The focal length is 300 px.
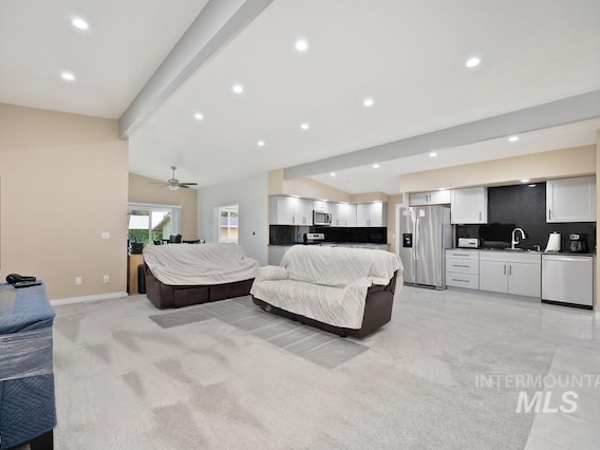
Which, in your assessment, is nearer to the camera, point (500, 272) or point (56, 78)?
point (56, 78)

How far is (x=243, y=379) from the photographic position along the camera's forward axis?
227cm

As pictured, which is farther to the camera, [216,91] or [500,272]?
[500,272]

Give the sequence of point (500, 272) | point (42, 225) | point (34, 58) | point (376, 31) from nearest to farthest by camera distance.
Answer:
point (376, 31)
point (34, 58)
point (42, 225)
point (500, 272)

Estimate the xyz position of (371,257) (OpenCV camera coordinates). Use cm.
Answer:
(87, 40, 372)

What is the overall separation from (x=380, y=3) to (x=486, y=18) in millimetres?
859

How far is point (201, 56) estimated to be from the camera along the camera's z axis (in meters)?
2.68

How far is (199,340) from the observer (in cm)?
303

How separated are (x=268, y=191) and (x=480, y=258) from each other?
471cm

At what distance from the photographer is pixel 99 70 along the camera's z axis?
3.41m

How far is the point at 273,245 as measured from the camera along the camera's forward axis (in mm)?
7304

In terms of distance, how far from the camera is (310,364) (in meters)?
2.55

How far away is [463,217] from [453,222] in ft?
0.64

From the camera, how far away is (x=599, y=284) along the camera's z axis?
4.08 meters

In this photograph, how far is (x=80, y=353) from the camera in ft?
8.81

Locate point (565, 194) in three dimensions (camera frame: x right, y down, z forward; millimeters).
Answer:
(4281, -485, 4979)

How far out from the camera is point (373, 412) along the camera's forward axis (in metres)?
1.90

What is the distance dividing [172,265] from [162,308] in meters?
0.74

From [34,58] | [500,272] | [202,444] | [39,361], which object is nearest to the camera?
[39,361]

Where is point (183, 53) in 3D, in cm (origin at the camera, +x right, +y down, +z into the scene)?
(-115, -168, 288)

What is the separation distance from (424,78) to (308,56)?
50.4 inches

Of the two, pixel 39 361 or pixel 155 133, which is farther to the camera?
pixel 155 133

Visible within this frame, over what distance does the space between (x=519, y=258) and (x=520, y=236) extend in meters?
0.70
